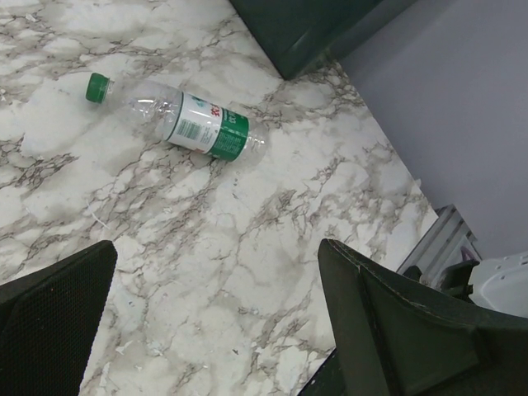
Question: If the wrist turned the camera toward the bottle at (172, 115), would it be turning right or left?
Answer: left

Question: From the camera's view, which side of the gripper is the bottle at (172, 115) not on, left or right?
Answer: right

